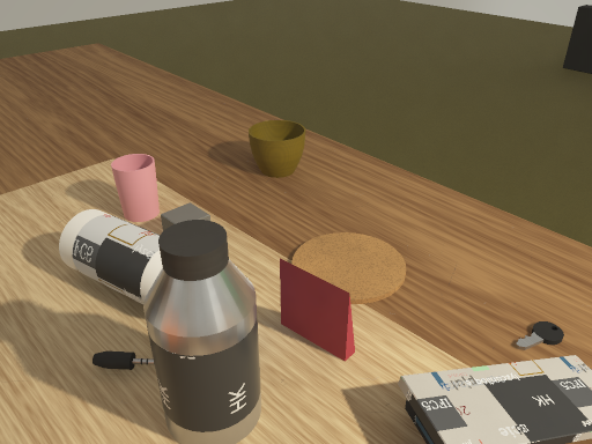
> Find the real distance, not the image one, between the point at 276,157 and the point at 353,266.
~6.4 inches
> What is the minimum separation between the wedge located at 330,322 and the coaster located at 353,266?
~1.1 inches
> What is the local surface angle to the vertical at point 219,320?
~31°
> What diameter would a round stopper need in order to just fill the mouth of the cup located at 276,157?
~2.1 inches
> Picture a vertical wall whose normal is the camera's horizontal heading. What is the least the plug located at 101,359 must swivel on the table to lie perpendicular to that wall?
~86°
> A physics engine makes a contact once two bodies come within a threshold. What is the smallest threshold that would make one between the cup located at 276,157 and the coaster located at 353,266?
~4.5 inches
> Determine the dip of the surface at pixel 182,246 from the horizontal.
~0°
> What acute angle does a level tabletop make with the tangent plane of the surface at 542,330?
~1°
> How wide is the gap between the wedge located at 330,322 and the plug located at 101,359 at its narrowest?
~3.3 inches
